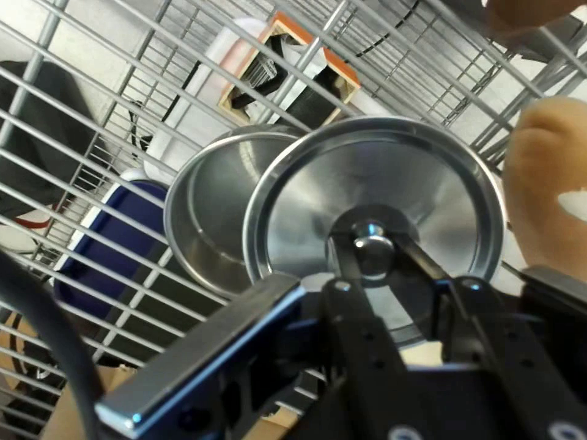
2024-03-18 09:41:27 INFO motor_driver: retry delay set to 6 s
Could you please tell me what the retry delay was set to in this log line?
6 s

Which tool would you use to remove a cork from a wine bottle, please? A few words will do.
A corkscrew

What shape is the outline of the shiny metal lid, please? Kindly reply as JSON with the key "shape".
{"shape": "round"}

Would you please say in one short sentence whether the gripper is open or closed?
The gripper looks closed on the lid's knob.

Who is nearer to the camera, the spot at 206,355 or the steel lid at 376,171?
spot at 206,355

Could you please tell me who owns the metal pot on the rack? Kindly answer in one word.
Unknown

